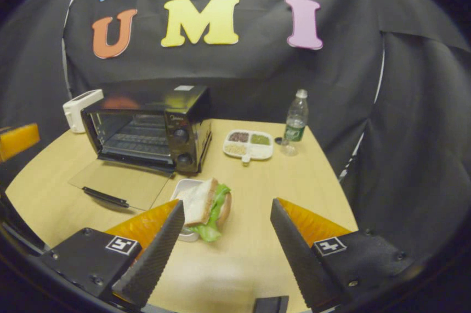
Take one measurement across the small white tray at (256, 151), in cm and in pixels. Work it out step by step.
Real span ≈ 16.3 cm
Opposite edges: (224, 144), (273, 149)
Span in pixels = √((273 - 224)² + (149 - 144)²) = 49 px
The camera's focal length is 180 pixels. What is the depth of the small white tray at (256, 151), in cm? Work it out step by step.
Distance = focal length · real span / span in pixels = 180 · 16.3 / 49 = 59.9 cm
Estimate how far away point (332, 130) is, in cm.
78.3
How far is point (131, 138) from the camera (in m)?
0.528
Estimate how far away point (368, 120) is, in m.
0.709
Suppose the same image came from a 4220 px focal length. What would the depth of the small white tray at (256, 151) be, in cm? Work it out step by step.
Distance = focal length · real span / span in pixels = 4220 · 16.3 / 49 = 1403.8 cm
